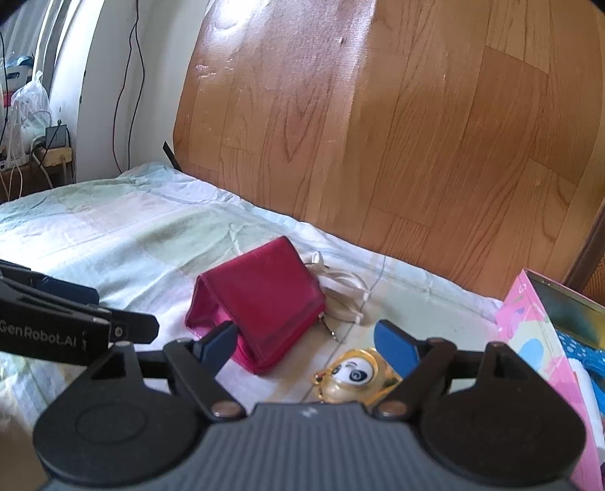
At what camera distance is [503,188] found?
0.279 meters

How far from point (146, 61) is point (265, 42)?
357 millimetres

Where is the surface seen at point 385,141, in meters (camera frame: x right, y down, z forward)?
(0.095, -0.147, 0.320)

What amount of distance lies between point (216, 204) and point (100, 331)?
32.2 cm

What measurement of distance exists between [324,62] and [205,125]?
23.7cm

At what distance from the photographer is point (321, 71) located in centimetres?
31.8

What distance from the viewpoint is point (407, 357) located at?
0.097 meters

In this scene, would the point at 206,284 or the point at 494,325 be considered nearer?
the point at 206,284

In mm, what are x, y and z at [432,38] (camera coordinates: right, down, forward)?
(150, -269, 239)

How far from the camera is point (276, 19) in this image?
1.025 feet

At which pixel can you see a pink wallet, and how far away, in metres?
(265, 302), 0.175 metres

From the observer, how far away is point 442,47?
239 mm

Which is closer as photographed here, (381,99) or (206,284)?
(206,284)

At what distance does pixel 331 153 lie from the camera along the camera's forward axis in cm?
35.5

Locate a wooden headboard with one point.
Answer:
(378, 113)

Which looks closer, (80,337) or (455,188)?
(80,337)

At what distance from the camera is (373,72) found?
0.947 ft

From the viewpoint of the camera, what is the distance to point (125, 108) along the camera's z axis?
498 mm

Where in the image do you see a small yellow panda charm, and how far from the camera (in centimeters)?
(354, 374), 14.9 centimeters

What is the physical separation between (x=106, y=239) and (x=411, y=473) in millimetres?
321

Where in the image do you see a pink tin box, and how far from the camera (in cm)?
[537,340], 16.5 cm
